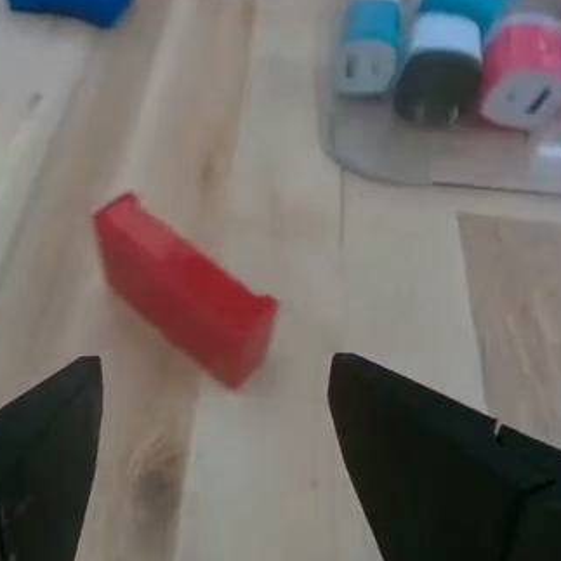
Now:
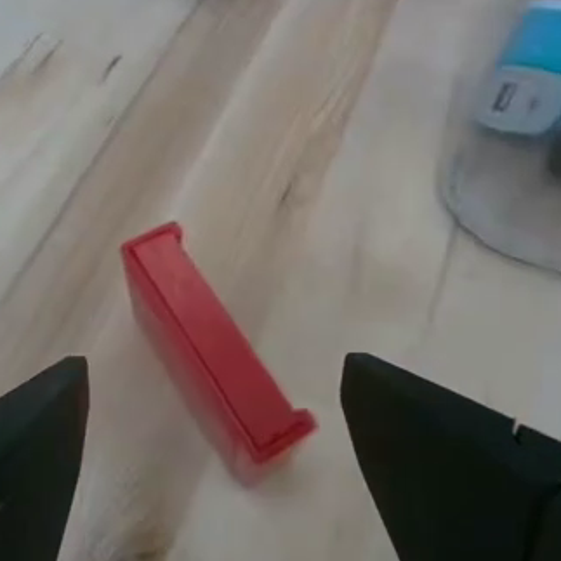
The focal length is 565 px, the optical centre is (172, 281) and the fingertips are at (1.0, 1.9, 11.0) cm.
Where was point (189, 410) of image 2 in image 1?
[174, 343]
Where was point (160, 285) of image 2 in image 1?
[131, 235]
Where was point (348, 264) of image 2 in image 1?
[268, 212]
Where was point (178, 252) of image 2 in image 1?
[139, 209]
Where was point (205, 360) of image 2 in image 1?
[178, 289]
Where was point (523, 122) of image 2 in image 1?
[370, 83]
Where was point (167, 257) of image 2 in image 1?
[131, 214]
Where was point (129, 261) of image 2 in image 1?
[101, 224]
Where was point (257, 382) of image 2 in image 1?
[224, 287]
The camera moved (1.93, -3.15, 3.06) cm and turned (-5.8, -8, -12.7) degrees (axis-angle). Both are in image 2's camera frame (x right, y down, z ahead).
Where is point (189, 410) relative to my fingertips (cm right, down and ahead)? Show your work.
In image 1: (174, 343)
Lens distortion: small
Without the rotation = (174, 343) rotated by (5.8, 8, 12.7) degrees = (245, 294)
Parallax in y = 294 − 410 = -116 px
Pixels from centre = 294 − 281 = 13 px
Depth = (focal length × move down − pixels from centre × move ahead) ÷ parallax = (565 × (-3.15) − 13 × 3.06) ÷ (-116) = (-1779.75 − 39.78) ÷ (-116) = -1819.53 ÷ (-116) = 15.7 cm
Right of the camera = (x − centre x) × depth ÷ focal length = (189 − 172) × 15.7 ÷ 565 = 0.5 cm
Down from the camera = (y − centre y) × depth ÷ focal length = (410 − 281) × 15.7 ÷ 565 = 3.6 cm
From the fingertips = (right, down, depth) − fingertips = (0.5, 3.6, 15.7) − (1.0, 1.9, 11.0) = (-0.5, 1.7, 4.7) cm
Between the fingers? no
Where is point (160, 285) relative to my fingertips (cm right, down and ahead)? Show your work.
In image 1: (131, 235)
Lens distortion: small
Without the rotation = (131, 235) rotated by (5.8, 8, 12.7) degrees = (227, 178)
Parallax in y = 178 − 285 = -107 px
Pixels from centre = 178 − 281 = -103 px
Depth = (focal length × move down − pixels from centre × move ahead) ÷ parallax = (565 × (-3.15) − (-103) × 3.06) ÷ (-107) = (-1779.75 − (-315.18)) ÷ (-107) = -1464.57 ÷ (-107) = 13.7 cm
Right of the camera = (x − centre x) × depth ÷ focal length = (160 − 172) × 13.7 ÷ 565 = -0.3 cm
Down from the camera = (y − centre y) × depth ÷ focal length = (285 − 281) × 13.7 ÷ 565 = 0.1 cm
From the fingertips = (right, down, depth) − fingertips = (-0.3, 0.1, 13.7) − (1.0, 1.9, 11.0) = (-1.3, -1.8, 2.7) cm
Between the fingers? no
